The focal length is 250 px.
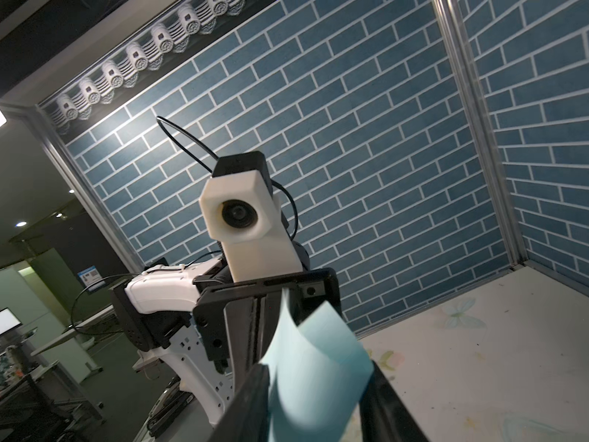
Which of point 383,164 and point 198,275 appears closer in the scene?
point 198,275

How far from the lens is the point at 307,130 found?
25.11 inches

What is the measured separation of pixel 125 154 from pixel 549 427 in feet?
3.265

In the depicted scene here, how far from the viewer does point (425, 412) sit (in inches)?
17.34

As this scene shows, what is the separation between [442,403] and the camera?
0.441 m

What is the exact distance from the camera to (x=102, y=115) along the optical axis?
657mm

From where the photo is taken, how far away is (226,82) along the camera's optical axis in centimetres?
62.0

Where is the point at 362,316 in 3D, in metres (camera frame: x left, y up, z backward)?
(-0.216, -0.280, -0.759)

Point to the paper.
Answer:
[317,363]

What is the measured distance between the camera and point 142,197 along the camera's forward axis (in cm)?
70.7

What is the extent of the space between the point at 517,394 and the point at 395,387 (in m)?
0.209

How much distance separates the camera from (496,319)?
20.83 inches

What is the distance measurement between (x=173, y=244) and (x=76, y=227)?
12.39 inches

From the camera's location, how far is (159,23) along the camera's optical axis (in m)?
0.593

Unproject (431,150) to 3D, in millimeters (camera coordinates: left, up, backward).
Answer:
(-359, 170, -636)

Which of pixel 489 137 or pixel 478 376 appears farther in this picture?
pixel 489 137

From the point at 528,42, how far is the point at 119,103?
34.45 inches

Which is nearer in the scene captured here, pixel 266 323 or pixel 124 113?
pixel 266 323
